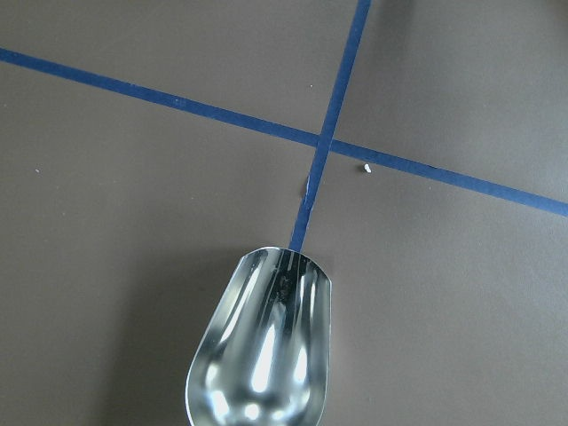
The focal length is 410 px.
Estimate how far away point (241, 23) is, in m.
0.327
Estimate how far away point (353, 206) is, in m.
0.322
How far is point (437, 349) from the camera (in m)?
0.319
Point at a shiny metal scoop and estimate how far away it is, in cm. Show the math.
Pixel: (259, 367)
Endpoints: (204, 336), (329, 338)
Apparent span = sqrt((329 - 204)^2 + (338 - 336)^2) = 125 px
True span ≈ 9.2 cm
Distance from the camera = focal length * true span / apparent span = 410 * 9.2 / 125 = 30.2 cm
